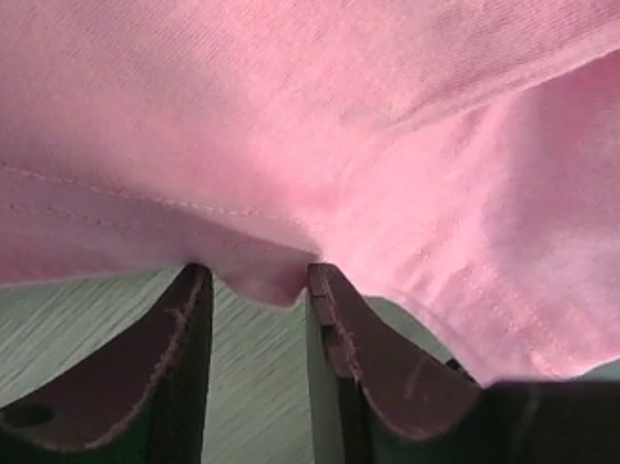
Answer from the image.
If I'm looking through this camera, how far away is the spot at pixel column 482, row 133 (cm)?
about 15.1 centimetres

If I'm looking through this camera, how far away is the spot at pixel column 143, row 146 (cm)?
about 11.4 centimetres

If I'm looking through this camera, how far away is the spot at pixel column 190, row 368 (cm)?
about 10.3 centimetres

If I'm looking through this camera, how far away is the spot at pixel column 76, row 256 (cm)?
about 12.9 centimetres

